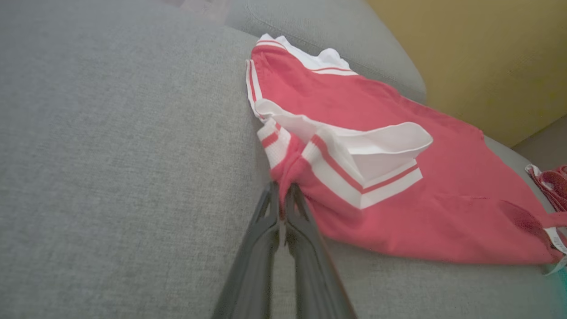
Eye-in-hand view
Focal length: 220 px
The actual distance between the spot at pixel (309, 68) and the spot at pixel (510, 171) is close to 345 mm.
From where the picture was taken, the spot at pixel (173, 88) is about 180 mm away.
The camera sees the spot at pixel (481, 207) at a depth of 217 mm.
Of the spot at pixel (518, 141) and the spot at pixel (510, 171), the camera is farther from the spot at pixel (518, 141).
